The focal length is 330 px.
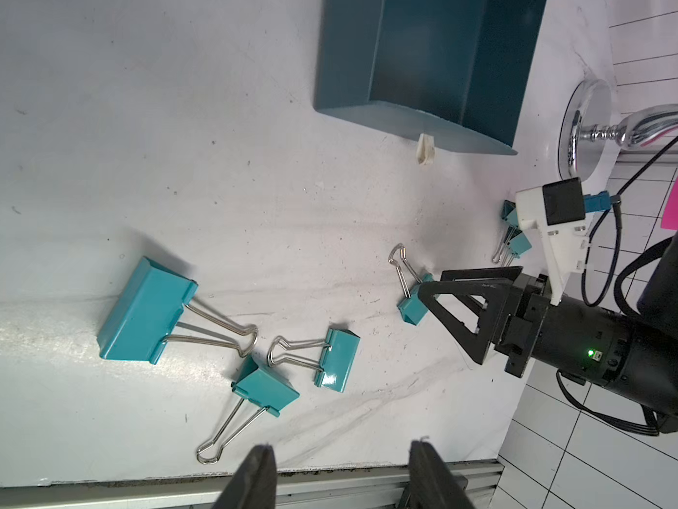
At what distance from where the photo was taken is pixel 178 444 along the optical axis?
22.7 centimetres

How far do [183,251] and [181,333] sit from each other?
52mm

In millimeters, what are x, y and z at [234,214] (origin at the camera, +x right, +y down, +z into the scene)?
(-69, -25, 219)

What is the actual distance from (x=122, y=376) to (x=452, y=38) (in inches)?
14.51

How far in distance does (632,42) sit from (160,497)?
2.854ft

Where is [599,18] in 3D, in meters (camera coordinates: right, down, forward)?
(0.396, -0.337, 0.524)

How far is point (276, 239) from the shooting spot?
0.796 feet

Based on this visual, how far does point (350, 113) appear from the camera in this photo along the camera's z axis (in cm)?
22.8

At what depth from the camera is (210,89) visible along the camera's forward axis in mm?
194

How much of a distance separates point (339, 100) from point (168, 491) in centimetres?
28.3

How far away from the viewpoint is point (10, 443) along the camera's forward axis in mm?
165

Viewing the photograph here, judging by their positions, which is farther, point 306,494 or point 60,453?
point 306,494

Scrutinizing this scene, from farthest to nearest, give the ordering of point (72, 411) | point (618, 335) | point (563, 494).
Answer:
point (563, 494), point (618, 335), point (72, 411)

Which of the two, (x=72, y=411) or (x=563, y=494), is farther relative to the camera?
(x=563, y=494)

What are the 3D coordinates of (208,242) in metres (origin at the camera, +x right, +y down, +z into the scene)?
(-0.084, -0.007, 0.211)

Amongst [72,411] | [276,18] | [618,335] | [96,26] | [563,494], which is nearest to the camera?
[96,26]

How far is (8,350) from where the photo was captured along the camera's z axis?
0.158 metres

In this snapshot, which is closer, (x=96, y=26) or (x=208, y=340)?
(x=96, y=26)

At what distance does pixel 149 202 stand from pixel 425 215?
0.851 feet

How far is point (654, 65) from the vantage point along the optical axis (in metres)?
0.596

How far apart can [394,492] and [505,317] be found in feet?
1.078

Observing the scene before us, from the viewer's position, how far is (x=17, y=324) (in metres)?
0.158

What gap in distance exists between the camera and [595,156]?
58.5 centimetres
